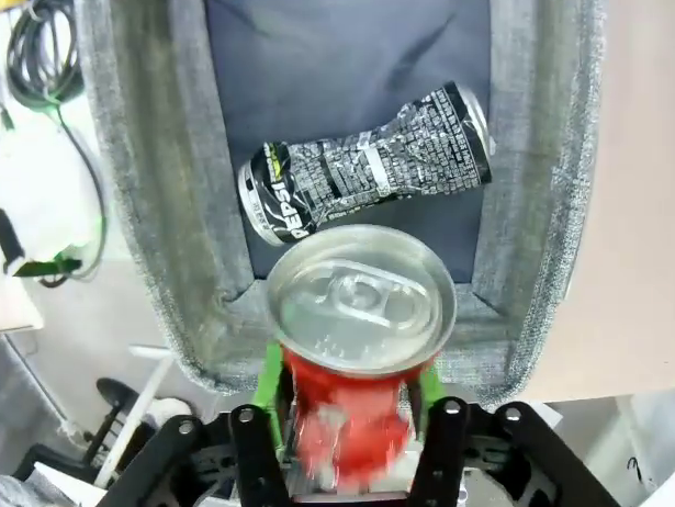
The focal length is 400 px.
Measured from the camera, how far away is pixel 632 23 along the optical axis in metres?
0.16

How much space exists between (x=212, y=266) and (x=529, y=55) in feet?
0.82

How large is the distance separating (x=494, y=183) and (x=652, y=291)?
0.18m

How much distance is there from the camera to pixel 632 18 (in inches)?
6.40

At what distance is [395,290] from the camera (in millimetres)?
132

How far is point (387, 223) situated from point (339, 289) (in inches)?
5.09

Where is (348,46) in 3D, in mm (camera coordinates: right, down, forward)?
(6, -115, 201)

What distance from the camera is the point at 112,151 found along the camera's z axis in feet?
0.55

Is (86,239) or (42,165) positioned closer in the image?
(42,165)

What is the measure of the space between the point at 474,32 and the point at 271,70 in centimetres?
11.7

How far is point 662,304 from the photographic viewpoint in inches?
10.25

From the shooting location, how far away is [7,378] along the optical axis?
1798mm

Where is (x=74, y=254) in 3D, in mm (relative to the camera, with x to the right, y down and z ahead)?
(-353, 0, 453)

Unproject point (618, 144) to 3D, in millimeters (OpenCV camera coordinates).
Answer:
(182, -72, 207)

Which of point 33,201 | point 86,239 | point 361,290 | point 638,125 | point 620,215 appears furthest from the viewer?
point 86,239

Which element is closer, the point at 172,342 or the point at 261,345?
the point at 172,342

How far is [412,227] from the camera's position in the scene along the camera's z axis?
0.832 feet

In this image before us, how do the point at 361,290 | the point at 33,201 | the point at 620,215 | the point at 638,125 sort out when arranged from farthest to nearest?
the point at 33,201 > the point at 620,215 > the point at 638,125 > the point at 361,290

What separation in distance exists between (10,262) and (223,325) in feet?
0.80

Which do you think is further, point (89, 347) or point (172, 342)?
point (89, 347)

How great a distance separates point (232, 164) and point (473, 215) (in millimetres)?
158

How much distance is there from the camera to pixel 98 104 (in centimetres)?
15.4

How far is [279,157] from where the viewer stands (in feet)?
0.67
